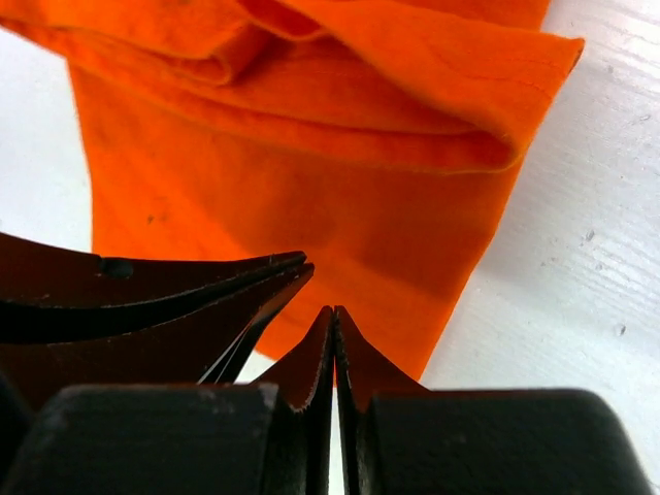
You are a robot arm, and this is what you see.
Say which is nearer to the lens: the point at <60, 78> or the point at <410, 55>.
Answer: the point at <410, 55>
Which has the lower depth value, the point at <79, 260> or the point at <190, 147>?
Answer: the point at <79, 260>
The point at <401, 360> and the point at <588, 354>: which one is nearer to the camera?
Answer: the point at <588, 354>
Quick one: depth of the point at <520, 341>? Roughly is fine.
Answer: 7 inches
